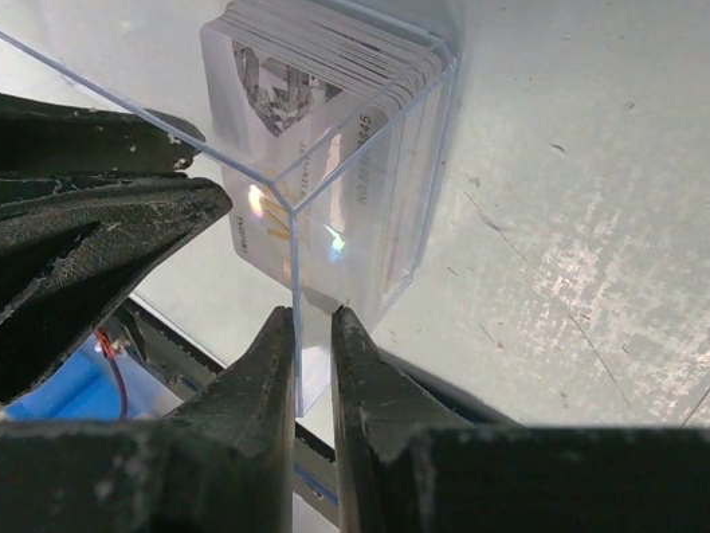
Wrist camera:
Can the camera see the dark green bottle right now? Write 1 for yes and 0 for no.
0
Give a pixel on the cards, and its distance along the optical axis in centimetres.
(x=308, y=98), 12.8 cm
